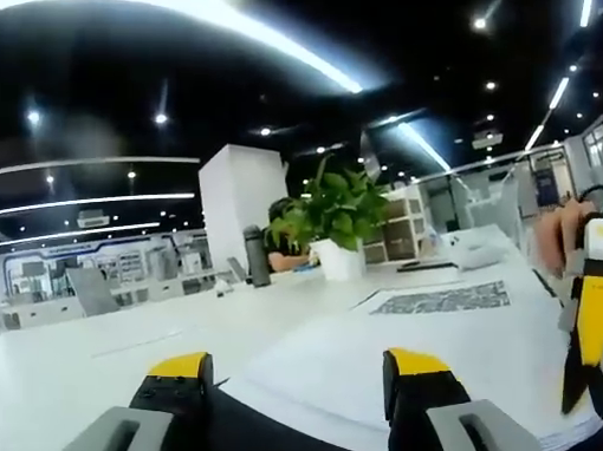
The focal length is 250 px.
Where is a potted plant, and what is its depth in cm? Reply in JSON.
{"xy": [335, 216], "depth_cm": 67.6}
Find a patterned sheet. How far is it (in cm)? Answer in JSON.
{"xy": [439, 300], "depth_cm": 31.3}
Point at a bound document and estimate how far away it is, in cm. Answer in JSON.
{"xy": [375, 364], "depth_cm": 20.3}
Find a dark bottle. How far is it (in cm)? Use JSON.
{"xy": [255, 252], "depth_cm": 95.8}
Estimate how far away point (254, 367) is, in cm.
24.8
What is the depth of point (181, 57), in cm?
200.5
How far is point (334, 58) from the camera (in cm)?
241.4
